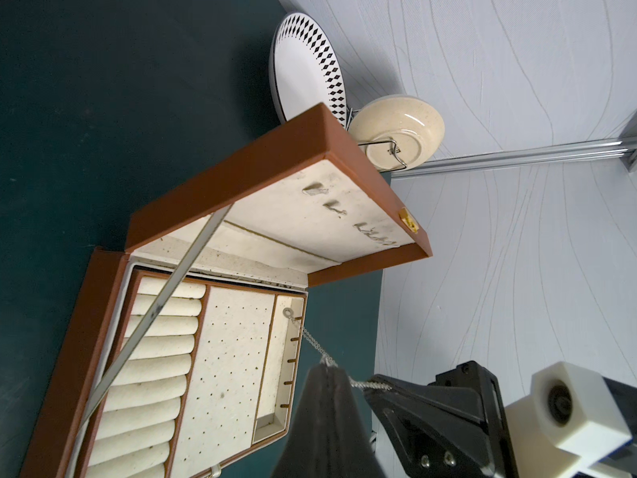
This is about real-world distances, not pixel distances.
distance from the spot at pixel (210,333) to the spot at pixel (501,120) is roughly 70.6 cm
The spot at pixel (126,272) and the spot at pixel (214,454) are 17.6 cm apart.
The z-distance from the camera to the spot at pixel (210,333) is 24.7 cm.
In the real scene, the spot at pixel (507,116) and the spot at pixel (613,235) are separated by 34.0 cm, point to point.
